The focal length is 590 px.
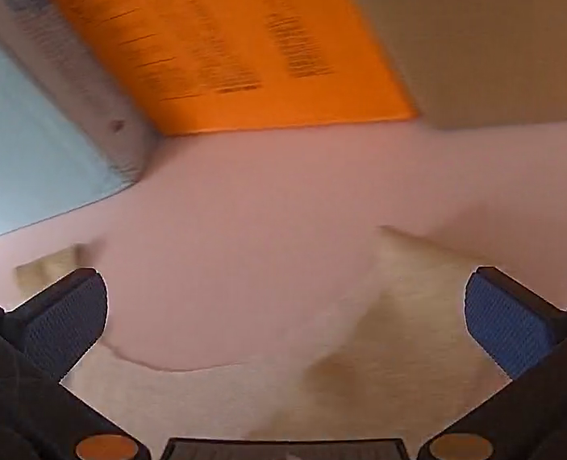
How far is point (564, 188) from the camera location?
20.8cm

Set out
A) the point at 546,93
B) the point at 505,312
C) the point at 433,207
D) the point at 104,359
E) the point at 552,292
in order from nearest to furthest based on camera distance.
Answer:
the point at 505,312, the point at 552,292, the point at 546,93, the point at 433,207, the point at 104,359

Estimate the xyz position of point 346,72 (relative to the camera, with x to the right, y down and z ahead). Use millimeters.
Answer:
(29, -72, 270)

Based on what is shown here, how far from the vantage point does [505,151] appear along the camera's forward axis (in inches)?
9.24

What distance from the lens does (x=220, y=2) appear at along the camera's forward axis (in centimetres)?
26.8

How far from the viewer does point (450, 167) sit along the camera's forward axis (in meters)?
0.248

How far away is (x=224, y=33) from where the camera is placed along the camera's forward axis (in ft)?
0.939

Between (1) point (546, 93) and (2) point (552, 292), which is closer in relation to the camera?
(2) point (552, 292)

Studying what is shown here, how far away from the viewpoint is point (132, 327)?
0.295 metres

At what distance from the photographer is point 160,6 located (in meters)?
0.291

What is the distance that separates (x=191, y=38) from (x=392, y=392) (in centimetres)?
20.5

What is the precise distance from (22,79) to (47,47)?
0.083 ft

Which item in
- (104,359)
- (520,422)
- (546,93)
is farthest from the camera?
(104,359)

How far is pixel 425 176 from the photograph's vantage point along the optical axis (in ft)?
0.829

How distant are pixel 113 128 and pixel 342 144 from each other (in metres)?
0.156

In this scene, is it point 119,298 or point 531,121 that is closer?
point 531,121

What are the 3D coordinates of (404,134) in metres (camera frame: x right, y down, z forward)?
(0.056, -0.044, 0.276)

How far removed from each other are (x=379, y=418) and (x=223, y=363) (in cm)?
7.8

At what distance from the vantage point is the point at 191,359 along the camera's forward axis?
260 millimetres

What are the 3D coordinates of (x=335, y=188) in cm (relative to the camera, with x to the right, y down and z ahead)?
(2.4, -1.9, 27.9)

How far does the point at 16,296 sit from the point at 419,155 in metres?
0.278

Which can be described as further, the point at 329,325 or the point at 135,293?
the point at 135,293

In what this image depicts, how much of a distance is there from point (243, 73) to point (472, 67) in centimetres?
13.0
